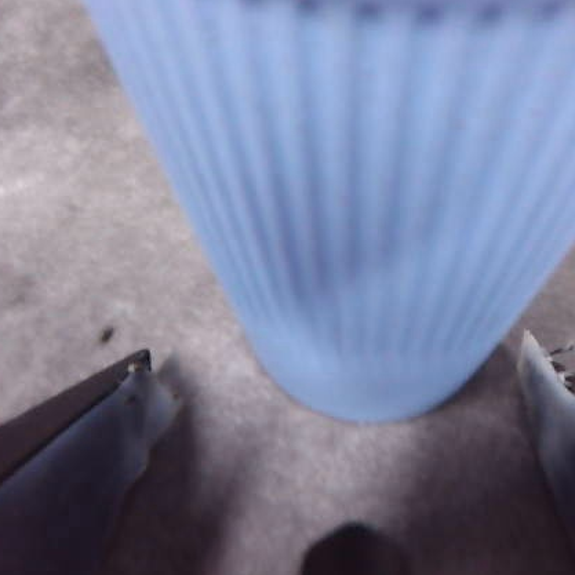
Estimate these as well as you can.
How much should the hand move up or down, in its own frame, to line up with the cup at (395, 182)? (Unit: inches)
Go 2.3 inches up.

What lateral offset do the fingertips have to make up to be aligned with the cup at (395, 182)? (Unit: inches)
Something like 0.2 inches right.

